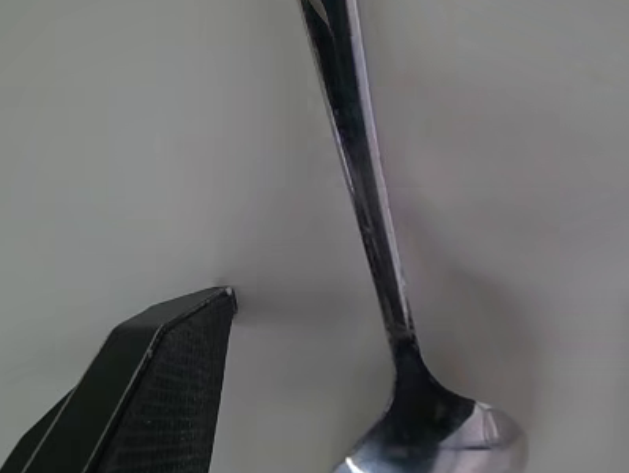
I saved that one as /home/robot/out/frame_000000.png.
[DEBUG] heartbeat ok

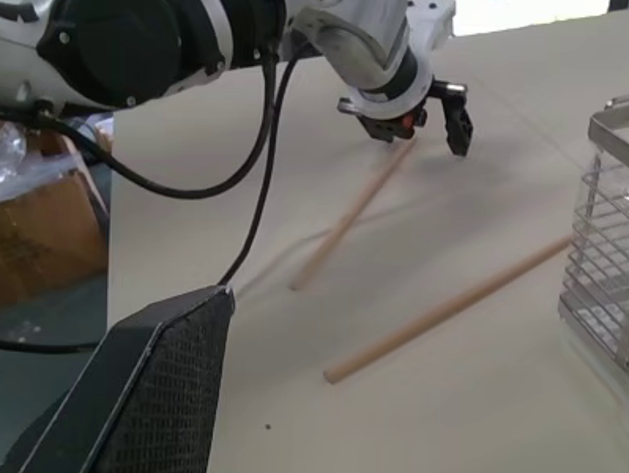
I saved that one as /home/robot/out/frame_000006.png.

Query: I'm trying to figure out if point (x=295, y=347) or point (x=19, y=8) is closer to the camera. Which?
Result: point (x=19, y=8)
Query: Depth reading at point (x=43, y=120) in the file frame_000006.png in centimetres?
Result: 29.4 cm
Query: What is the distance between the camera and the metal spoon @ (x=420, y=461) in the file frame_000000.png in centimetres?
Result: 11.5 cm
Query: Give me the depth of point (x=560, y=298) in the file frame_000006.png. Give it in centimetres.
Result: 35.8 cm
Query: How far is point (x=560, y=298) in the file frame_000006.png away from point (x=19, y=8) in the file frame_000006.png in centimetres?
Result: 31.5 cm
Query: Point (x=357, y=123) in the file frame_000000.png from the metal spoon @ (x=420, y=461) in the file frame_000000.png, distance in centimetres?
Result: 6.4 cm
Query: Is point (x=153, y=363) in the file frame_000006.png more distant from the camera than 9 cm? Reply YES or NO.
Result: NO
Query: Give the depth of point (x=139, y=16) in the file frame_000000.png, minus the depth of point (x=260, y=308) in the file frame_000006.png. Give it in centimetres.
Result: -31.2 cm
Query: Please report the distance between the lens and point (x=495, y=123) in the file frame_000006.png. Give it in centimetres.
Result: 56.9 cm
